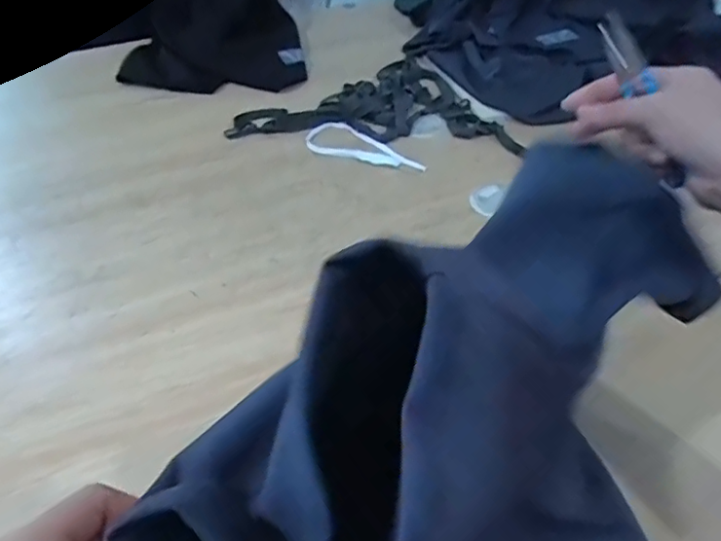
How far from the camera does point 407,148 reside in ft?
2.53

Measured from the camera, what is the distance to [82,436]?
0.47 metres

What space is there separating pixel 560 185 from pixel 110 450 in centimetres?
38.4

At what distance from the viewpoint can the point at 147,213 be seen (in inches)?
26.95

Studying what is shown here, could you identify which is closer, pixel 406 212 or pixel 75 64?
pixel 406 212

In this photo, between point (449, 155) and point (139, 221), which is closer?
point (139, 221)

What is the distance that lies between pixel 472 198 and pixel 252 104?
37.0 cm

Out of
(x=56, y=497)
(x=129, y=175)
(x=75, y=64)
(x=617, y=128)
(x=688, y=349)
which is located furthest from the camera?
(x=75, y=64)

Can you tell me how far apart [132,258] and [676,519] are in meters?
0.55

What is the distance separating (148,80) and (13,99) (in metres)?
0.20

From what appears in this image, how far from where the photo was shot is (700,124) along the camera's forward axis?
32.8 cm

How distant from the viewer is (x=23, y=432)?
1.546 feet

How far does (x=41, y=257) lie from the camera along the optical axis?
2.020 ft

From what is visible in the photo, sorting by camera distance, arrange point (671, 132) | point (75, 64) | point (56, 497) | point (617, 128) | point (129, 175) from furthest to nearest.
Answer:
1. point (75, 64)
2. point (129, 175)
3. point (56, 497)
4. point (617, 128)
5. point (671, 132)

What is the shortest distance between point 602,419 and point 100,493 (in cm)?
35.9

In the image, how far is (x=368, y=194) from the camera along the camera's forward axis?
695 mm

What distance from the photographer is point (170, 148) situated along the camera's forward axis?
77.5cm

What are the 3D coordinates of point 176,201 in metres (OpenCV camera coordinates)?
(-0.220, -0.082, 0.699)

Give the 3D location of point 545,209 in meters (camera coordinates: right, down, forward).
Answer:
(0.108, -0.036, 0.342)

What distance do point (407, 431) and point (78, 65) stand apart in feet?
3.30

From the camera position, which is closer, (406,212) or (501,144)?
(406,212)

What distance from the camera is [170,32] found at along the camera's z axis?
994 millimetres

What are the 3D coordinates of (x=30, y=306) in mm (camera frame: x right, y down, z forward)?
(-319, 35, 565)
